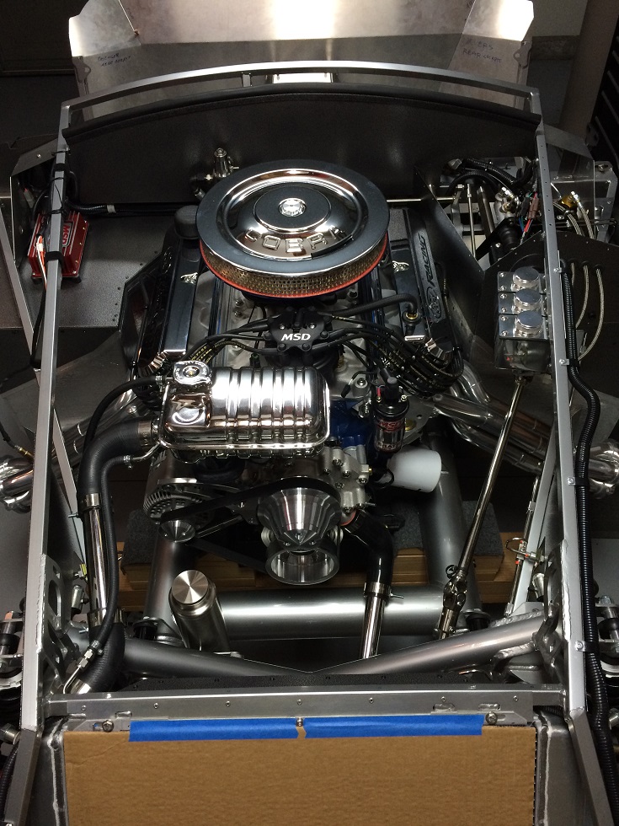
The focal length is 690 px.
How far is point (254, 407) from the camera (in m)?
1.110
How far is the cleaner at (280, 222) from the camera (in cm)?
129.1
